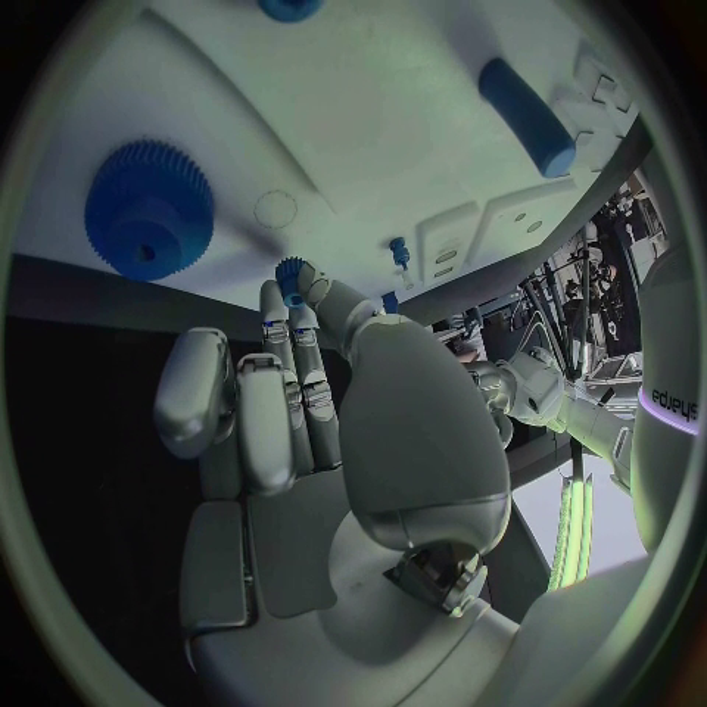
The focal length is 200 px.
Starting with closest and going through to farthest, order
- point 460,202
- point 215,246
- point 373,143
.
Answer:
point 373,143 < point 215,246 < point 460,202

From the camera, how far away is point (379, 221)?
0.411ft

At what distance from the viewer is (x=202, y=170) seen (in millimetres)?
54

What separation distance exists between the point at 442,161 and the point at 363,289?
0.148m

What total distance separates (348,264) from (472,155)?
0.378 ft

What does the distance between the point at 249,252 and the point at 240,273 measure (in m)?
0.021

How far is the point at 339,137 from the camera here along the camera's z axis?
5.8cm

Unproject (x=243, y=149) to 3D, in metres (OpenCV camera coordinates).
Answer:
(-0.041, -0.065, 0.056)

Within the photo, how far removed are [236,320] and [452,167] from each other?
0.216 metres

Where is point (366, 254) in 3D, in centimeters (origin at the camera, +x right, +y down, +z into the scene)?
(1.5, -6.7, 15.9)

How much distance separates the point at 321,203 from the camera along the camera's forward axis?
9.8cm

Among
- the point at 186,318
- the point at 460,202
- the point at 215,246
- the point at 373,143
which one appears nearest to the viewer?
the point at 373,143

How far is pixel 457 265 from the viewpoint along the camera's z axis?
0.678 ft

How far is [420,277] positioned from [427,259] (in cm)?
5.6

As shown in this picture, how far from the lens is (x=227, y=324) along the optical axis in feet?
0.628

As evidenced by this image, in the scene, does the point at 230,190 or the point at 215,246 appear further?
the point at 215,246

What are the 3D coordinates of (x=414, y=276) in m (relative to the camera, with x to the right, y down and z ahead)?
(0.080, -0.075, 0.225)

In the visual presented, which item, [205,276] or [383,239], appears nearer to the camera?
[205,276]

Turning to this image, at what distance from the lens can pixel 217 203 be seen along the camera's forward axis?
0.072 metres

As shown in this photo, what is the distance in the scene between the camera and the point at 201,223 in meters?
0.063

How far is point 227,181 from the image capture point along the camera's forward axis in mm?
65
